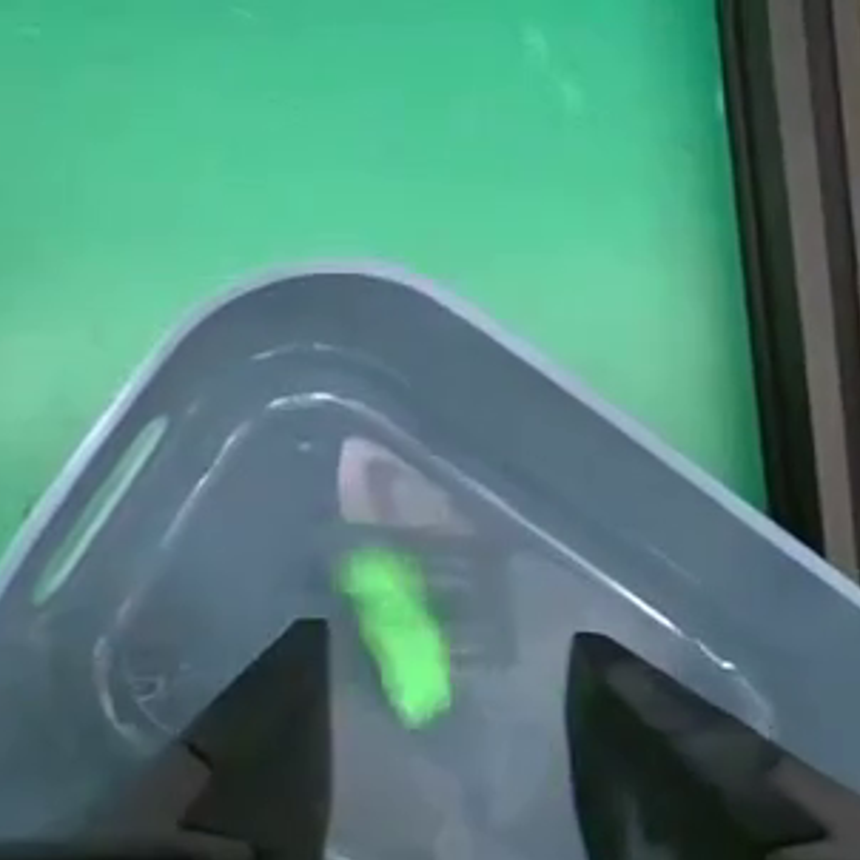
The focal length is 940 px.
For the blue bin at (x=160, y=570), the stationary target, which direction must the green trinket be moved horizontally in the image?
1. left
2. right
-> 1. left
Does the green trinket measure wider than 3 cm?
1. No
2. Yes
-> 1. No
